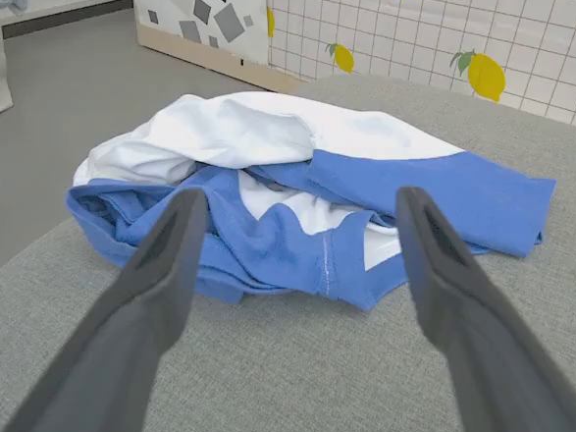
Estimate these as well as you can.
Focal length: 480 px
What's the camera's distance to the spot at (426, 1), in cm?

97.0 cm.

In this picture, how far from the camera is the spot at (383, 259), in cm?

30.1 cm.

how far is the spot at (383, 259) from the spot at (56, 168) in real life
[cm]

96.8 cm.

